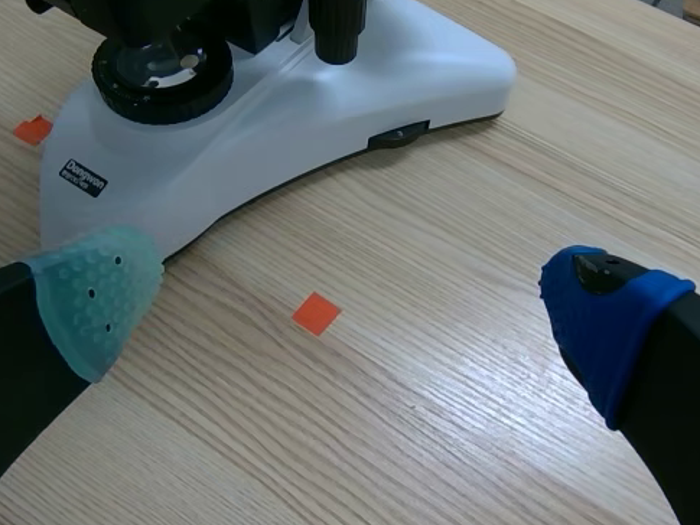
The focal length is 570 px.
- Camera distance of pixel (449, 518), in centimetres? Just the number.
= 25.9
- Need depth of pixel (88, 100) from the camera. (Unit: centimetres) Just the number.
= 28.6
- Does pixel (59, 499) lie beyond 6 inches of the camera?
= yes
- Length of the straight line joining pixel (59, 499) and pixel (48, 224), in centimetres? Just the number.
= 12.8
